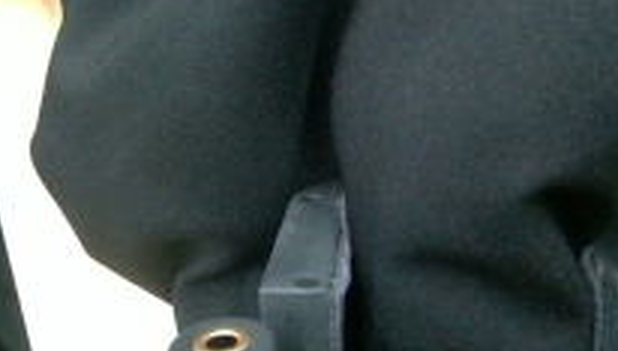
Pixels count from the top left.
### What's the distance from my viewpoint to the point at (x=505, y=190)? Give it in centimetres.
6.9 cm

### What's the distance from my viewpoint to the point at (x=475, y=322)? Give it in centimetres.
7.4 cm

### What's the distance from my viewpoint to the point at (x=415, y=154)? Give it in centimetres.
7.4 cm

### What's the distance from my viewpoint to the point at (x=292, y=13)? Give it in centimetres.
7.8 cm

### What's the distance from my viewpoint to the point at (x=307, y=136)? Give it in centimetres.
8.8 cm

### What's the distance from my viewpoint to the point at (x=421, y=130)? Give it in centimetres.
7.3 cm

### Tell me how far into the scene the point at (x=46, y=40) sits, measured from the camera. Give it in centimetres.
25.8 cm

